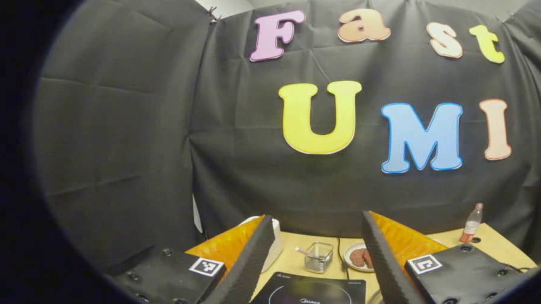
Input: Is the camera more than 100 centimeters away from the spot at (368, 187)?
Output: no
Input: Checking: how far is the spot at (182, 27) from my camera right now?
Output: 0.828 meters
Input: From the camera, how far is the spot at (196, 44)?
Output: 0.930 meters
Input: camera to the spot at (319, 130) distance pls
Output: 0.758 meters
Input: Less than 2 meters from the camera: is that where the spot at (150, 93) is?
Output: yes
